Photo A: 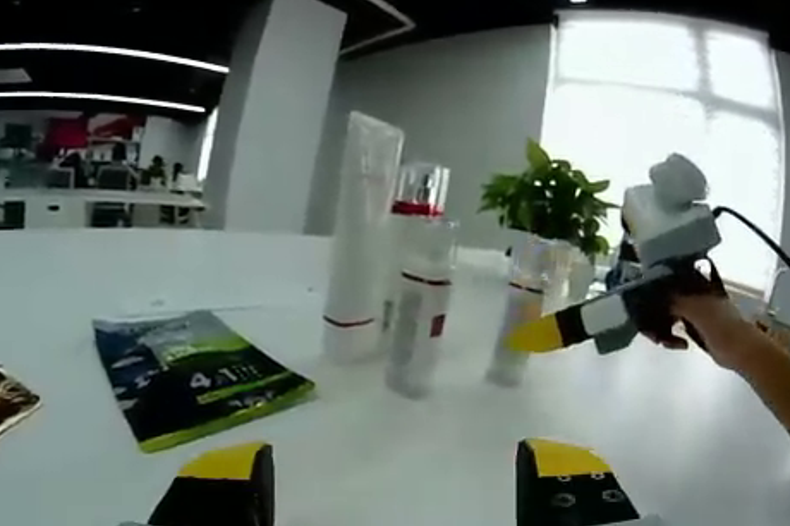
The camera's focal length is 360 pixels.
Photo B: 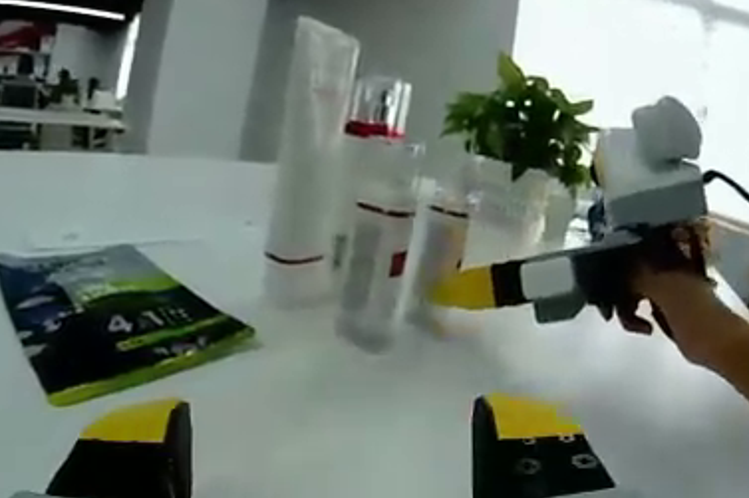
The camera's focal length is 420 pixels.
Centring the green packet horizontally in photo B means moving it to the right.
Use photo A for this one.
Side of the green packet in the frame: left.
